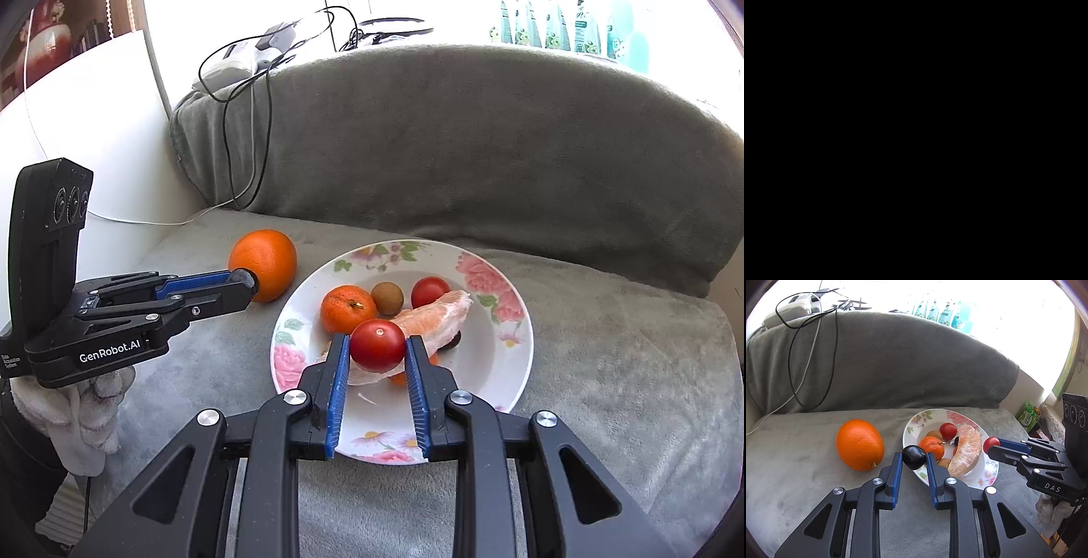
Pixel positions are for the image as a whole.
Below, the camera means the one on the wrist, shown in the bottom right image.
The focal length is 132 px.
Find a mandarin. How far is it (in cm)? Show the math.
Pixel: (931, 447)
Edge pixels: (923, 438), (943, 454)
Apparent span = √((943 − 923)² + (454 − 438)²) = 26 px
Physical span ≈ 3.9 cm
Distance from the camera = focal length × physical span / apparent span = 132 × 3.9 / 26 = 19.8 cm
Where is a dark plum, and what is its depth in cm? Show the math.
Pixel: (914, 457)
Edge pixels: (906, 446), (922, 466)
Apparent span = √((922 − 906)² + (466 − 446)²) = 26 px
Physical span ≈ 2.4 cm
Distance from the camera = focal length × physical span / apparent span = 132 × 2.4 / 26 = 12.2 cm
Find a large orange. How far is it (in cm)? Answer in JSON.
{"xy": [860, 444], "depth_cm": 13.8}
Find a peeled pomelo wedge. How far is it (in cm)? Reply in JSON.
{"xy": [966, 451], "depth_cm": 17.1}
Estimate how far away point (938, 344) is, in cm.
22.7
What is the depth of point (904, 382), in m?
0.270
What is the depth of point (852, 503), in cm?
6.2
